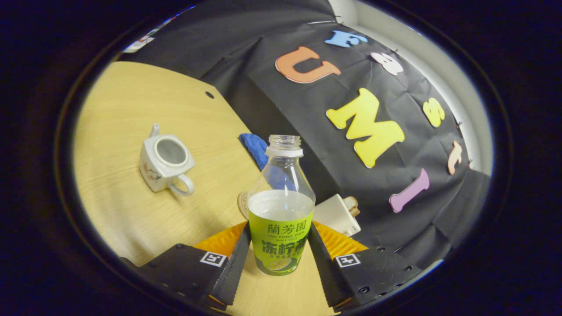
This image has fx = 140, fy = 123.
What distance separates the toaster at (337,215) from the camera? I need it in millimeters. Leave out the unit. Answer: 429
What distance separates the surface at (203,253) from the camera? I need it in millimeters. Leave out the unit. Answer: 63
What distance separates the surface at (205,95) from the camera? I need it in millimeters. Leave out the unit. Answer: 523
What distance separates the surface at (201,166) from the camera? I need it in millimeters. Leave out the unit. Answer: 265
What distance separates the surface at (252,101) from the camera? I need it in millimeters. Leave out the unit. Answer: 667
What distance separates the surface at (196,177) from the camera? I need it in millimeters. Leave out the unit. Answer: 228
